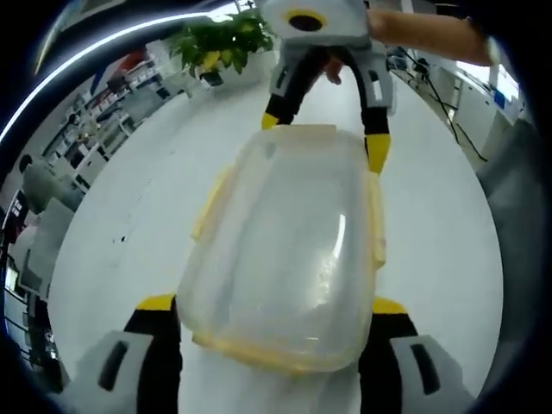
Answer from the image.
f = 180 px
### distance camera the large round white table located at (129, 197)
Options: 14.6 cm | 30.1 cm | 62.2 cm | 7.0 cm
30.1 cm

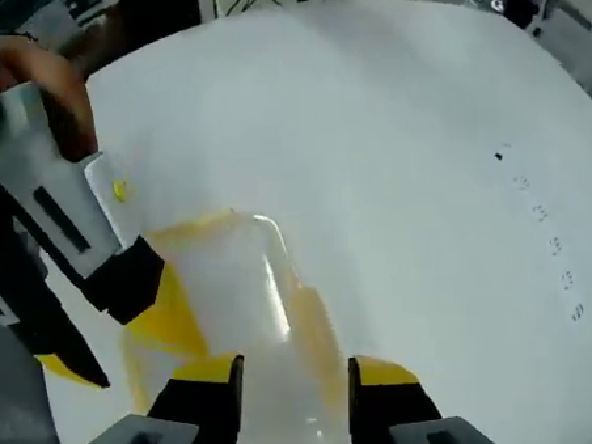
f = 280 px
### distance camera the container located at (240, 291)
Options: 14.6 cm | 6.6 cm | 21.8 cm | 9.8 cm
21.8 cm

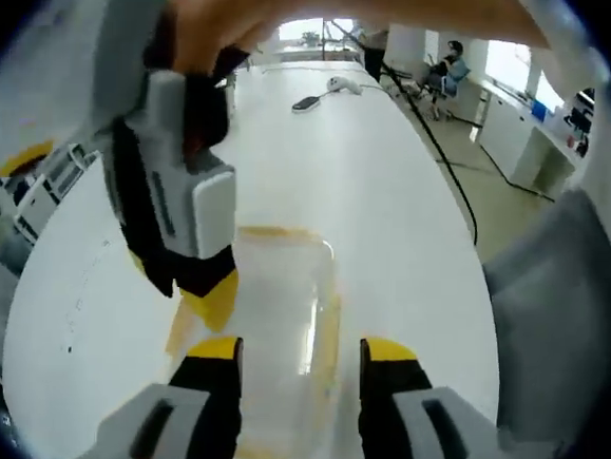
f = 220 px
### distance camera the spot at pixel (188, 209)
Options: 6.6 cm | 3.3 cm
6.6 cm

